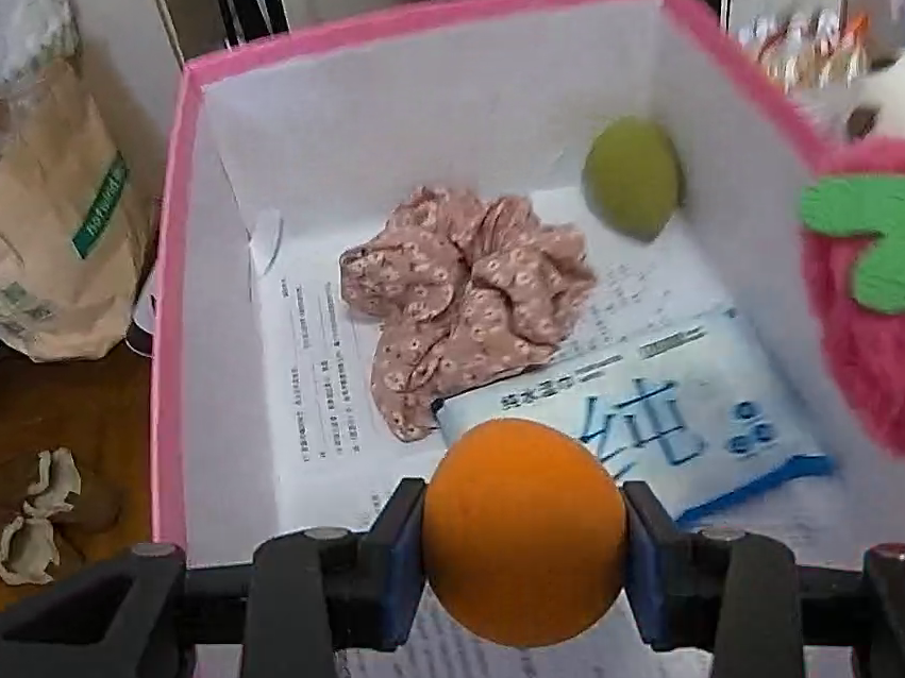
Q1. If the blue-and-white tissue pack and the orange ball were swept rightward together in the camera's view, which of the orange ball or the blue-and-white tissue pack would be at the back, liable to be bumped from behind?
A1. the orange ball

Q2. Coming at the blue-and-white tissue pack from the side opposite the orange ball: is that the right or left in the camera image?
A2. right

Q3. Hit the olive-green egg-shaped sponge sideways toward the farthest side edge of the frame. Which way is that, left or right?
A3. left

Q4. Hooking the olive-green egg-shaped sponge and towing it leftward across the picture would take it which way, away from the centre or toward the centre?
A4. toward the centre

